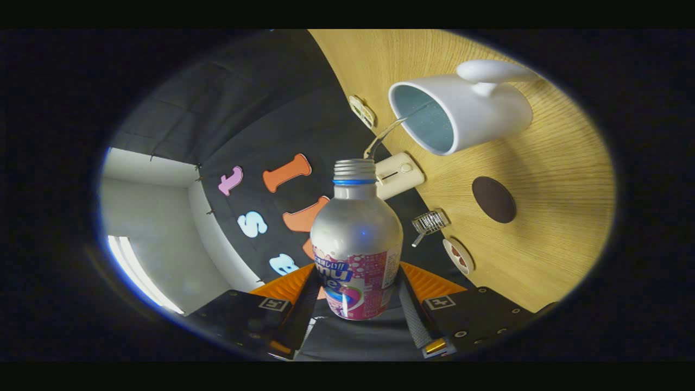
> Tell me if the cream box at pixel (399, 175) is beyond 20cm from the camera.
Yes.
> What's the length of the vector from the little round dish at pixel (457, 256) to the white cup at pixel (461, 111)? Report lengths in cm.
53.8cm.
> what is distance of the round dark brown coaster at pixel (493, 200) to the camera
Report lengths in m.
0.215m.
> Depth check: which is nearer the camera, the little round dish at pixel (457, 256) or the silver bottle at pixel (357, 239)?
The silver bottle.
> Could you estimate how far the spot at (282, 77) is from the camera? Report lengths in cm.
54.2cm.
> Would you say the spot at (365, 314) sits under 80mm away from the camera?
No.
